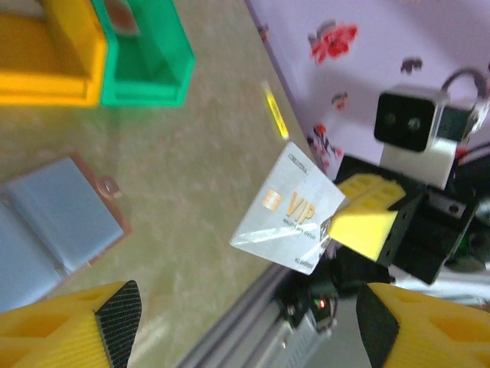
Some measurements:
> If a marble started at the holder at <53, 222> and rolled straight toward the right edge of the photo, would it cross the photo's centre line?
yes
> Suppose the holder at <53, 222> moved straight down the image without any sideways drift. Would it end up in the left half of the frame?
yes
